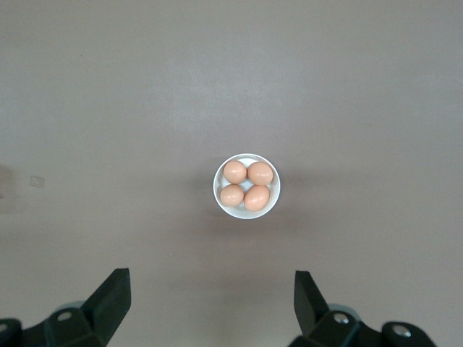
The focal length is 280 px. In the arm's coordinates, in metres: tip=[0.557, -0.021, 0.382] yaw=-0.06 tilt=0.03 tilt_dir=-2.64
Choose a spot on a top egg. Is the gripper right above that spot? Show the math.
Top egg: at (235, 171)
Going straight down, the gripper lands at: (230, 183)
Error right in the picture ≈ 0.010 m
Error up in the picture ≈ 0.021 m
Picture right, in the arm's axes = (cos(yaw), sin(yaw)) = (cos(-0.06), sin(-0.06)) = (0.998, -0.060)
Picture up, in the arm's axes = (-sin(yaw), cos(yaw)) = (0.060, 0.998)
Move = error right × picture right + error up × picture up = 0.010 × (0.998, -0.060) + 0.021 × (0.060, 0.998) = (0.011, 0.020) m
New position = tip + move = (0.557, -0.021) + (0.011, 0.020) = (0.568, -0.001) m
Length of the move = √(0.011² + 0.020²) = 0.023 m
Lined up (within 0.02 m)? 0.023 ≥ 0.02, so no
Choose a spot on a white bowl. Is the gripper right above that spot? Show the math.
White bowl: at (247, 158)
Going straight down, the gripper lands at: (230, 183)
Error right in the picture ≈ 0.032 m
Error up in the picture ≈ 0.041 m
Picture right, in the arm's axes = (cos(yaw), sin(yaw)) = (cos(-0.06), sin(-0.06)) = (0.998, -0.060)
Picture up, in the arm's axes = (-sin(yaw), cos(yaw)) = (0.060, 0.998)
Move = error right × picture right + error up × picture up = 0.032 × (0.998, -0.060) + 0.041 × (0.060, 0.998) = (0.034, 0.039) m
New position = tip + move = (0.557, -0.021) + (0.034, 0.039) = (0.591, 0.018) m
Length of the move = √(0.034² + 0.039²) = 0.052 m
Lined up (within 0.02 m)? 0.052 ≥ 0.02, so no
